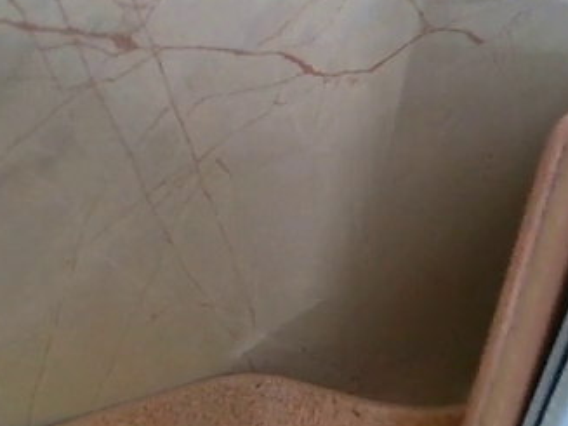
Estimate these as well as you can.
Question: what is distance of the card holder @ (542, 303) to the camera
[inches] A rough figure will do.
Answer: about 4 in

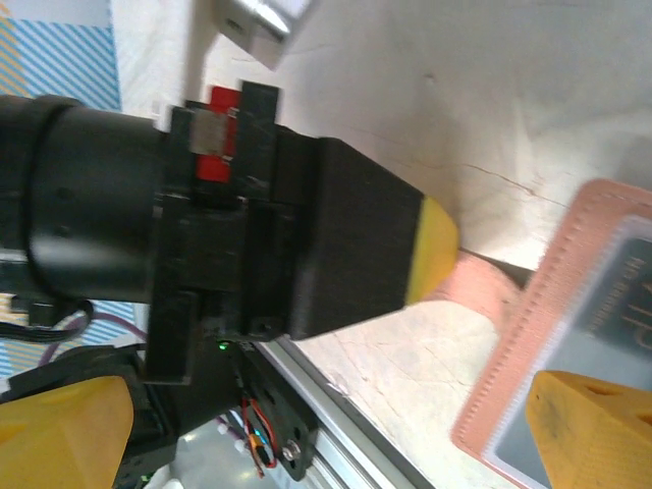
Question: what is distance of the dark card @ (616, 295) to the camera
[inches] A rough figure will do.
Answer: about 4 in

